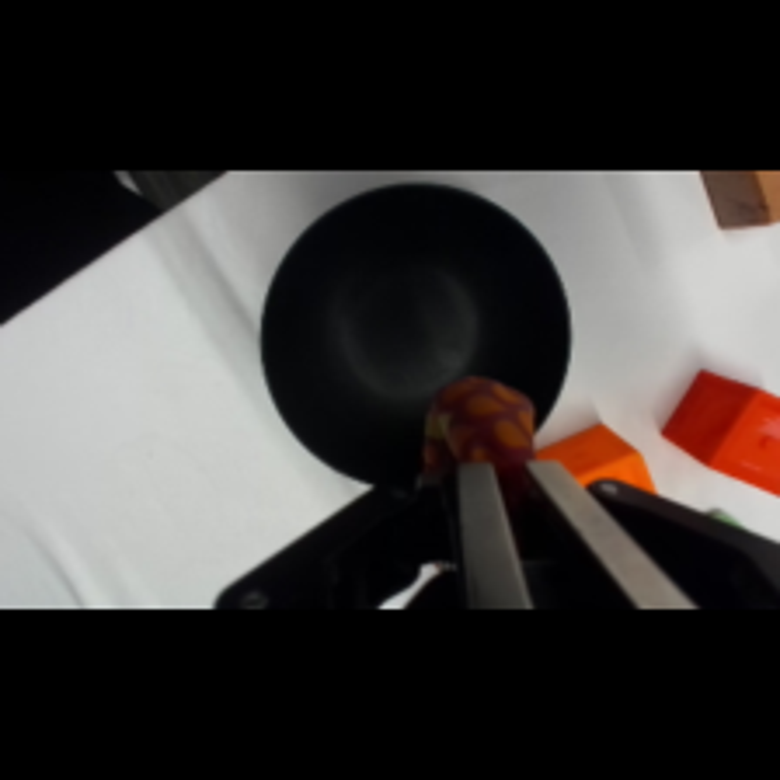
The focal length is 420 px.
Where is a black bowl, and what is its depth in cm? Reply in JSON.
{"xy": [395, 297], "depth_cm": 28.9}
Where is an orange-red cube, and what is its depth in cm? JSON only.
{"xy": [729, 426], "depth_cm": 25.9}
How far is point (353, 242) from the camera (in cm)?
25.6
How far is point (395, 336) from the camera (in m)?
0.296
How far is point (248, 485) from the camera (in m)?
0.331
